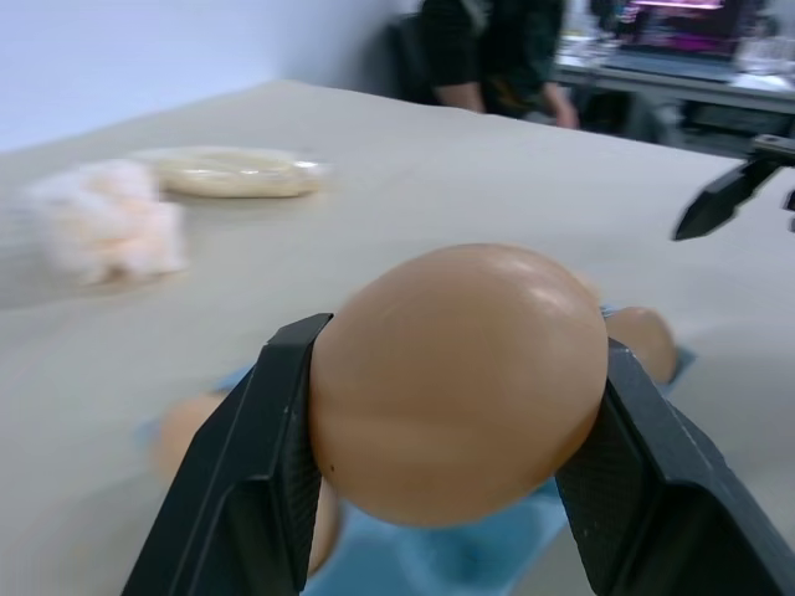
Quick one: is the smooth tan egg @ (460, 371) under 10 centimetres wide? yes
